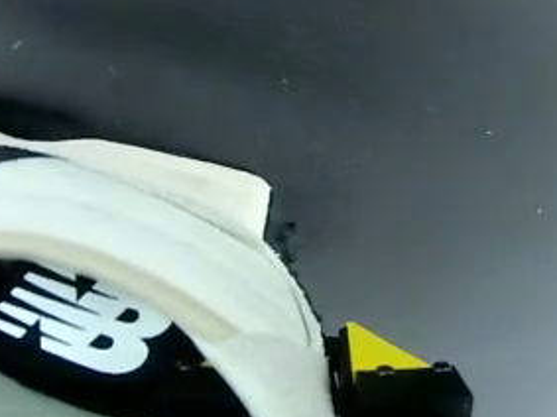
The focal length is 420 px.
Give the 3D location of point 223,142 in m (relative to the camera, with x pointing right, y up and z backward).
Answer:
(-0.021, 0.025, -0.155)

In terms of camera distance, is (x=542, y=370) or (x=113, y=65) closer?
(x=113, y=65)

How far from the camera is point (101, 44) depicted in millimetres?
137

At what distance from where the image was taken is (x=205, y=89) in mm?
148

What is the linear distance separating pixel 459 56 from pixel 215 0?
10.4cm

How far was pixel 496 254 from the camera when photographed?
0.627 ft

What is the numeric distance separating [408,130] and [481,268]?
8.5 centimetres

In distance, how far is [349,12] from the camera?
0.147 meters

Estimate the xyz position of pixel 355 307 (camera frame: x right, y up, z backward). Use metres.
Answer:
(0.035, -0.046, -0.186)

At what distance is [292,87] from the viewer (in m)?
0.152

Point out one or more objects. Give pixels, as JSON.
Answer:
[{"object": "shoe", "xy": [48, 209]}, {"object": "black insole", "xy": [75, 317]}]

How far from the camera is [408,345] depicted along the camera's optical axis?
19.8 centimetres

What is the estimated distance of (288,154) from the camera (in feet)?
0.524

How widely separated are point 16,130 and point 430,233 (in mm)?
183

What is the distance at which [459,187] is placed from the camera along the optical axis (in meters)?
0.176

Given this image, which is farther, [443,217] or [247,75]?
[443,217]

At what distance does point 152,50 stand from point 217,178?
0.054 meters

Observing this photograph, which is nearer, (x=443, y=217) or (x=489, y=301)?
(x=443, y=217)
